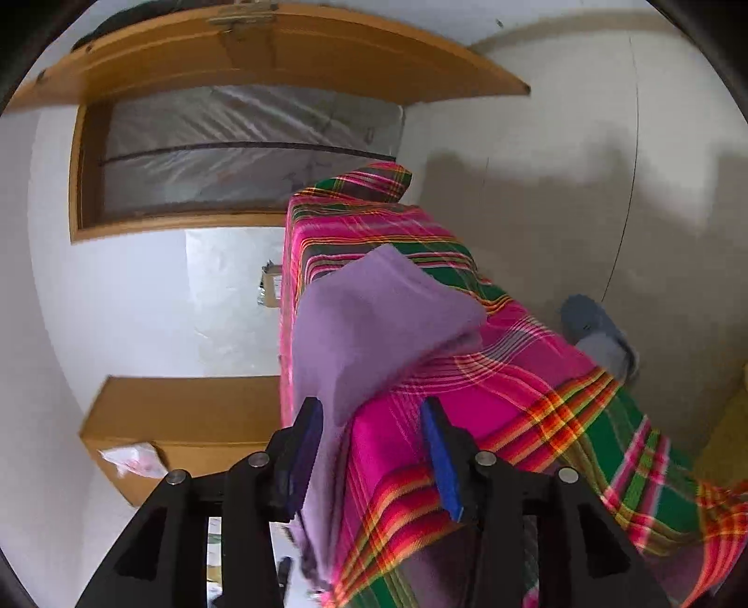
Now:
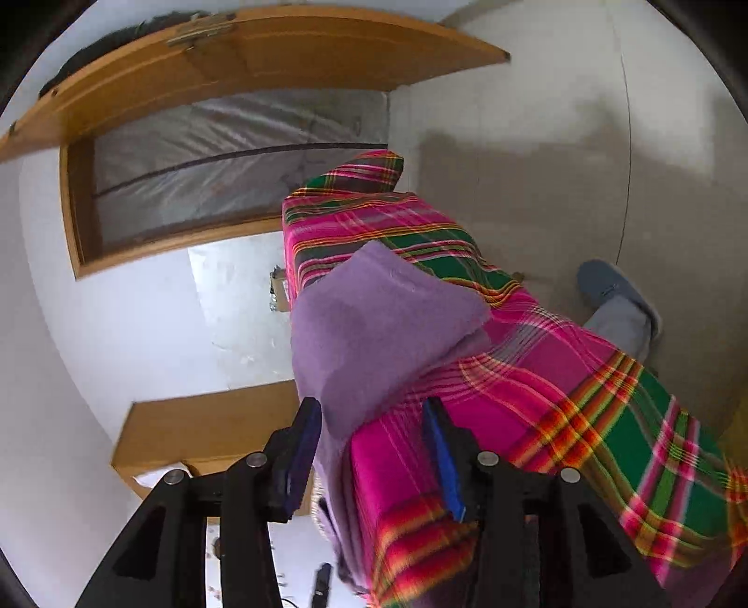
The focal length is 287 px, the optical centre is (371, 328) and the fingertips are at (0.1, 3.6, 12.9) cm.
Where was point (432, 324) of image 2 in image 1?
[436, 321]
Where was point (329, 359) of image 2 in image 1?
[338, 344]
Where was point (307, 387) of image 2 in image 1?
[306, 378]
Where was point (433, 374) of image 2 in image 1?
[432, 366]
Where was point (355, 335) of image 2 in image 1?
[364, 326]
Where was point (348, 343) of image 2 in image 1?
[357, 332]
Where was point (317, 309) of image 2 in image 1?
[327, 300]
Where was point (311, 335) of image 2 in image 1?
[318, 324]
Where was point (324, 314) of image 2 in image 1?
[333, 305]
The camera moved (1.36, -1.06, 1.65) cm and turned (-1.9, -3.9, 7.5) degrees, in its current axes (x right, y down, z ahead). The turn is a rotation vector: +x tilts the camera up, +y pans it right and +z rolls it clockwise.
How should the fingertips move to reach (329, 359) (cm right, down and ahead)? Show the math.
Same point in image 1: (338, 344)
Lens distortion: small
With the camera's turn undone = (338, 344) rotated by (1.9, 3.9, -7.5) degrees = (359, 337)
Parallax in x = 359 - 329 = 30 px
Pixels from centre = 359 - 371 = -12 px
Depth = (focal length * move right - pixels from centre * move ahead) / parallax = (287 * 1.36 - (-12) * 1.65) / 30 = (390.32 - (-19.8)) / 30 = 410.12 / 30 = 13.7 cm
Right of the camera = (x - centre x) * depth / focal length = (329 - 371) * 13.7 / 287 = -2.0 cm
Down from the camera = (y - centre y) * depth / focal length = (359 - 328) * 13.7 / 287 = 1.5 cm
Offset = (right, down, depth) - fingertips = (-2.0, 1.5, 13.7) - (0.1, 3.6, 12.9) = (-2.1, -2.1, 0.8) cm
Would closing now pinch that exact spot? no
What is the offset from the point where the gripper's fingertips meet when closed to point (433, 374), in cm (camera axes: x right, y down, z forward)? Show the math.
Same point in image 1: (432, 366)
Lens distortion: small
With the camera's turn undone = (432, 366) rotated by (1.9, 3.9, -7.5) degrees = (456, 347)
Parallax in y = 347 - 374 = -27 px
Pixels from centre = 347 - 328 = 19 px
Depth = (focal length * move down - pixels from centre * move ahead) / parallax = (287 * (-1.06) - 19 * 1.65) / (-27) = (-304.22 - 31.35) / (-27) = -335.57 / (-27) = 12.4 cm
Right of the camera ~ 2.8 cm
Down from the camera ~ 2.1 cm
Offset = (right, down, depth) - fingertips = (2.8, 2.1, 12.4) - (0.1, 3.6, 12.9) = (2.7, -1.5, -0.5) cm
Would closing now pinch that exact spot? maybe
